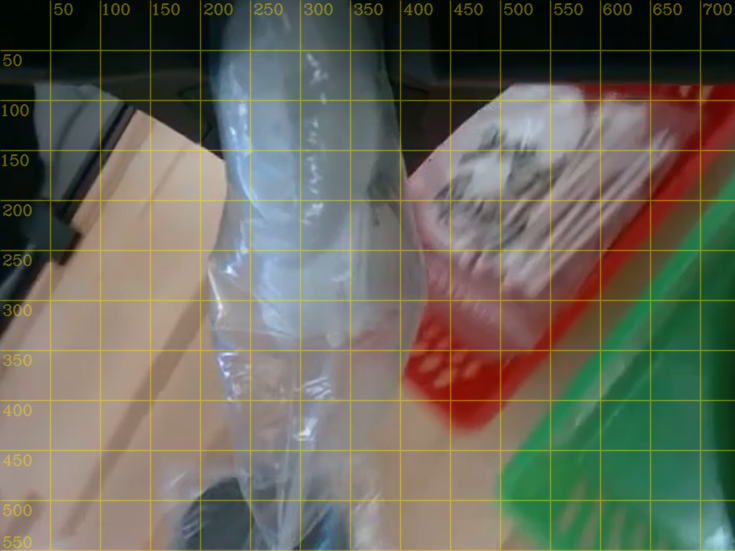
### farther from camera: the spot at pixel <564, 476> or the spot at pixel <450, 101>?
The spot at pixel <564, 476>

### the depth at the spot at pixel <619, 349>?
12.8 cm

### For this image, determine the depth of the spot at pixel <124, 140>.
32.4 cm

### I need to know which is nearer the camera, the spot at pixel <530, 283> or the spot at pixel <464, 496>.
The spot at pixel <530, 283>

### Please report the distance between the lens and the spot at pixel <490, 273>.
17.4 cm

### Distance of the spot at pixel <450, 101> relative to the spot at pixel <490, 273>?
12.0 cm

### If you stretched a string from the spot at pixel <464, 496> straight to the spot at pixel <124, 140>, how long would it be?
29.3 cm

